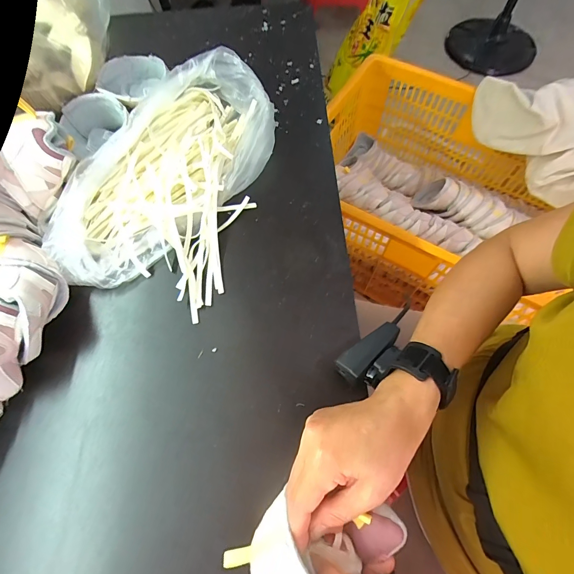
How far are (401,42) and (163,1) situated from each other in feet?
2.64

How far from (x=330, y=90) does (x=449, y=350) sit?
1.14 m

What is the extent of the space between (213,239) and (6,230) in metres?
0.22

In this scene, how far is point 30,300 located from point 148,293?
4.44 inches

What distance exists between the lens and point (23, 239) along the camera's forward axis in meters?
0.37

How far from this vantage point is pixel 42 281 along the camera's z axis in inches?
13.95

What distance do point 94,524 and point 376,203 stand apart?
2.319ft

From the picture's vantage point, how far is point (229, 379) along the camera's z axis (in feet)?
1.17

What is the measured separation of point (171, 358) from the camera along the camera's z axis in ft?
1.19

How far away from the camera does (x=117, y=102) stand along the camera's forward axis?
432 mm

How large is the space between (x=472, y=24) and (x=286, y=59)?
112.9 centimetres

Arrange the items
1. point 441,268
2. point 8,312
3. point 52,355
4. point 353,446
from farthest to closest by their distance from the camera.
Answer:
point 441,268 > point 52,355 > point 8,312 > point 353,446

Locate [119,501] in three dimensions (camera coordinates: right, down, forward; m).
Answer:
(-0.160, 0.205, 0.314)

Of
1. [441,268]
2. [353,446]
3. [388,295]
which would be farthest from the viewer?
[388,295]

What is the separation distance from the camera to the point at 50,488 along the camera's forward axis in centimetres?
31.6

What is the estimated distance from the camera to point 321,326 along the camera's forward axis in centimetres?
38.2

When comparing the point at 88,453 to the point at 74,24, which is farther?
the point at 74,24

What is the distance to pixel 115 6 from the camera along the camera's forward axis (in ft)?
3.66

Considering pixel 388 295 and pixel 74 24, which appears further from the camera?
pixel 388 295

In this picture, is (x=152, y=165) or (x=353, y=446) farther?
(x=152, y=165)

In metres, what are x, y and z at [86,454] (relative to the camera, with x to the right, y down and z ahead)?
(-0.200, 0.167, 0.328)

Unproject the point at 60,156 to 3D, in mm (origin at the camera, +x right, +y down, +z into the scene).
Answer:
(-257, -148, 373)

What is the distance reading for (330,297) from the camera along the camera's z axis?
39.1 cm
